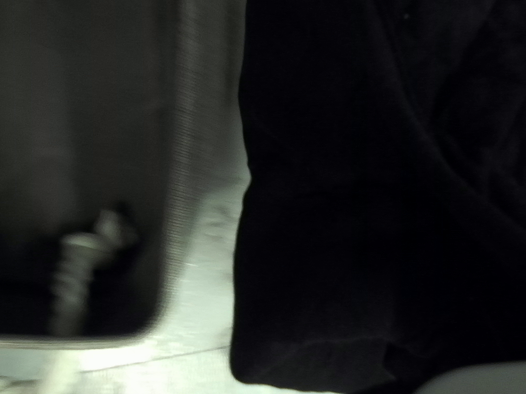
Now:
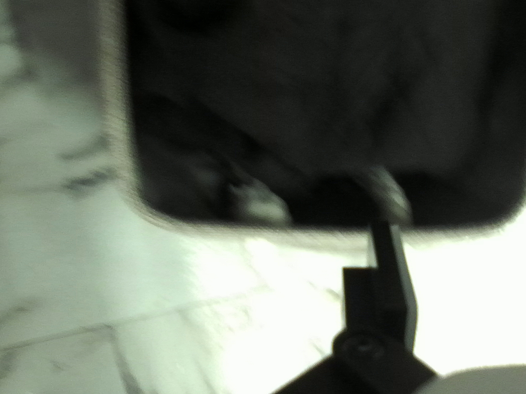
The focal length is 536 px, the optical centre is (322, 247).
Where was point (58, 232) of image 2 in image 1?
out of view
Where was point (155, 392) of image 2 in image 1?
out of view
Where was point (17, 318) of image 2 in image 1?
out of view
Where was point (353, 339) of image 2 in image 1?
on the gripper
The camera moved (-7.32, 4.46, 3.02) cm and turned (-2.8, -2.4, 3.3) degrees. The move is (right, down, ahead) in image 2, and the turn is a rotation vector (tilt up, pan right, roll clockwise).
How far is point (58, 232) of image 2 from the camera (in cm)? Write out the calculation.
Same point in image 1: out of view, so can't triangulate
Depth by eye ≈ 35.7 cm
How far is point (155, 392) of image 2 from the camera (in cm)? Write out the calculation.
Same point in image 1: out of view, so can't triangulate
Depth by eye ≈ 38.2 cm
